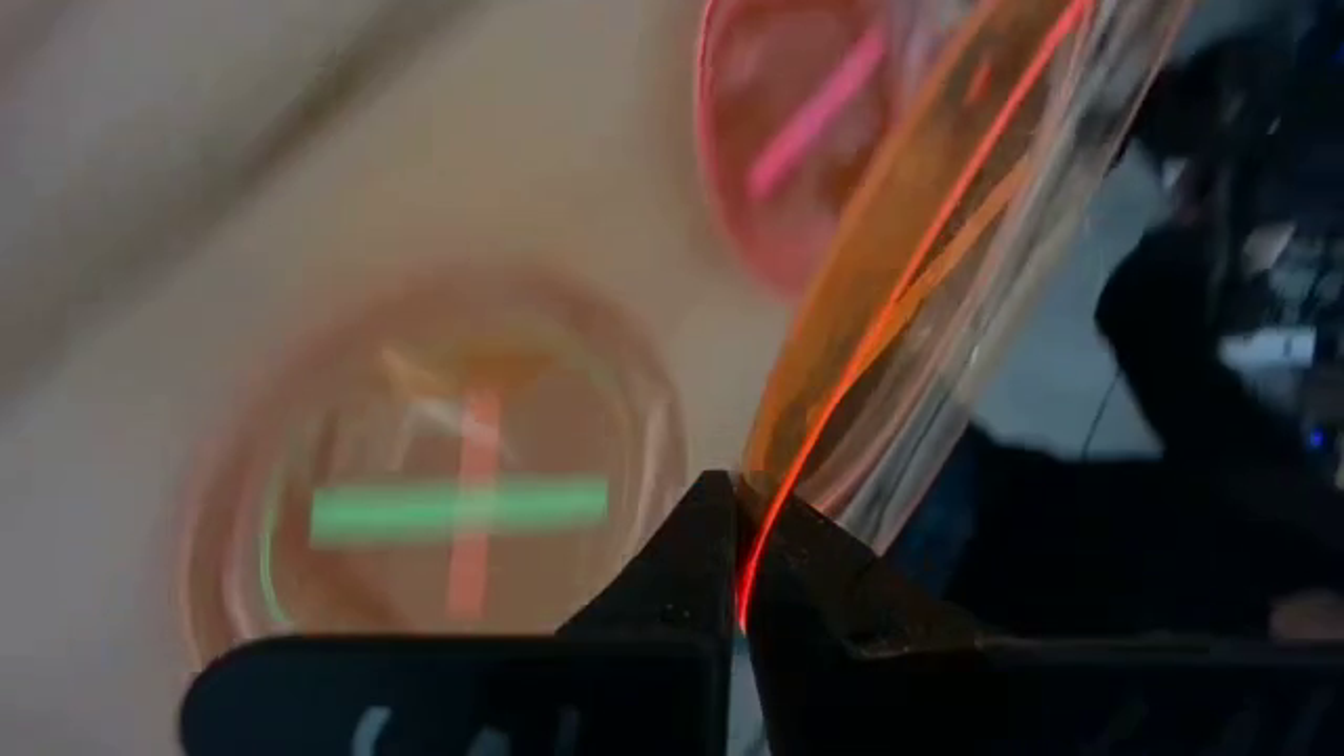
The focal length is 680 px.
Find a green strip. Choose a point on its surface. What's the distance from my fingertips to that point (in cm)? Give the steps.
Where the fingertips would meet: pixel (739, 504), depth ≈ 11.0 cm
Green strip: pixel (393, 513), depth ≈ 20.4 cm
Ahead = object depth - fingertip depth = 20.4 - 11.0 = 9.4 cm
Right of the fingertips ≈ -9.5 cm
Down from the fingertips ≈ 2.0 cm
Distance = sqrt(ahead^2 + right^2 + down^2) = sqrt(9.4^2 + (-9.5)^2 + 2.0^2) = 13.5 cm
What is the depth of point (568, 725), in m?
0.04
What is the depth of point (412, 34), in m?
0.18
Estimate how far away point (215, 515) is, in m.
0.17
